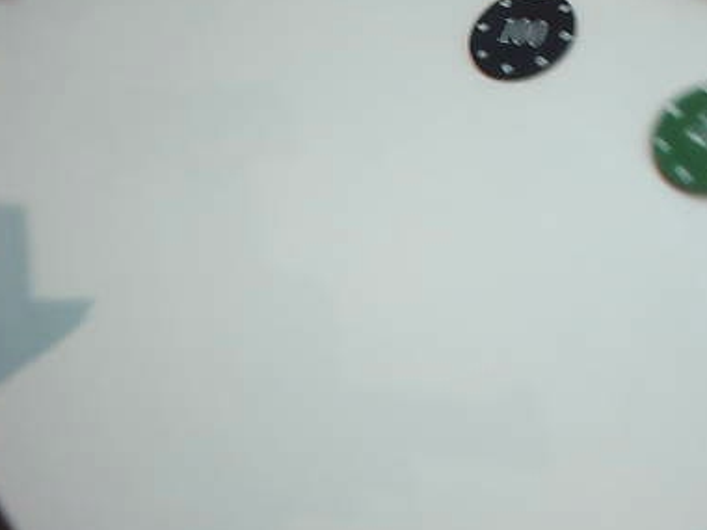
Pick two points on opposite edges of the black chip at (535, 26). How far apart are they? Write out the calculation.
Actual size ≈ 3.9 cm
Edges: (473, 58), (571, 9)
Size in the image = √((571 - 473)² + (58 - 9)²) = 110 px
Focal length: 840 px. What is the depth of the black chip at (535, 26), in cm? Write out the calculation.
Depth = focal length × actual size / size in the image = 840 × 3.9 / 110 = 29.8 cm
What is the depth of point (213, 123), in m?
0.346
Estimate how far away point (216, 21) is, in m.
0.376
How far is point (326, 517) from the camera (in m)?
0.247
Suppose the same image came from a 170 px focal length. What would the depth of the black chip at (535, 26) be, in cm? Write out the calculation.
Depth = focal length × actual size / size in the image = 170 × 3.9 / 110 = 6.0 cm
